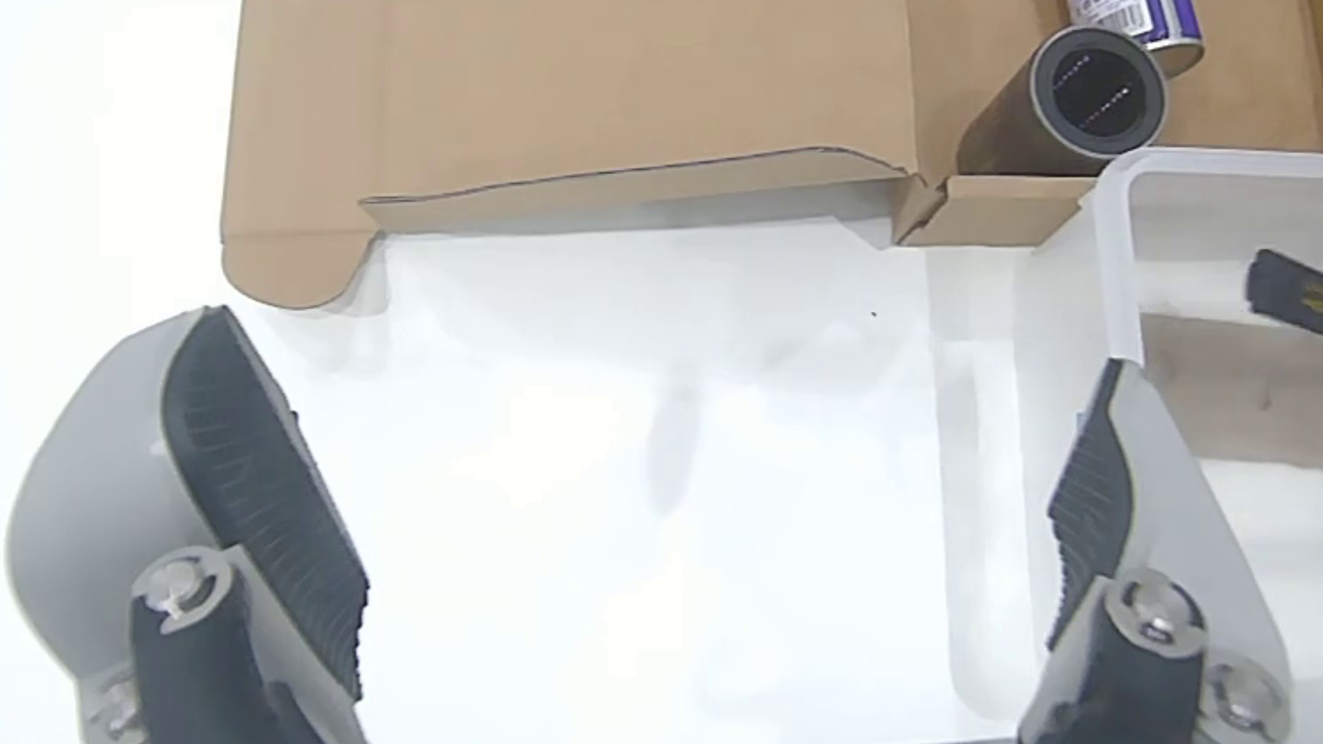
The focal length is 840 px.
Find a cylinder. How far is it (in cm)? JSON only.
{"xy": [1087, 100], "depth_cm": 30.6}
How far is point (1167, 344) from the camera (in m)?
0.343
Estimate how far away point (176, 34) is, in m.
0.356
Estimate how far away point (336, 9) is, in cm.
34.8
